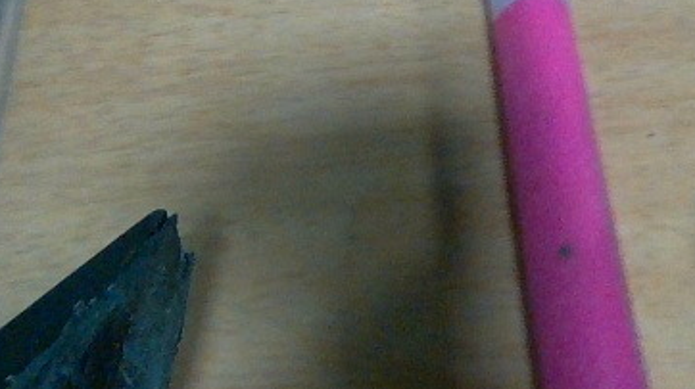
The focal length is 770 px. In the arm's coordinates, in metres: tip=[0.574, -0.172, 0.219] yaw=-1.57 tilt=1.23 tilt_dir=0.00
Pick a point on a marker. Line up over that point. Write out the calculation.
Marker: at (563, 236)
Spot straight below the gripper: (475, 322)
Offset right in the image ≈ 0.013 m
Offset up in the image ≈ 0.008 m
Image right, in the arm's axes = (cos(yaw), sin(yaw)) = (cos(-1.57), sin(-1.57)) = (0.001, -1.000)
Image up, in the arm's axes = (-sin(yaw), cos(yaw)) = (1.000, 0.001)
Move = offset right × image right + offset up × image up = 0.013 × (0.001, -1.000) + 0.008 × (1.000, 0.001) = (0.008, -0.013) m
Target = tip + move = (0.574, -0.172) + (0.008, -0.013) = (0.582, -0.185) m
Distance to move = √(0.008² + (-0.013)²) = 0.015 m
Already lined up (within 0.02 m)? 0.015 < 0.02, so yes
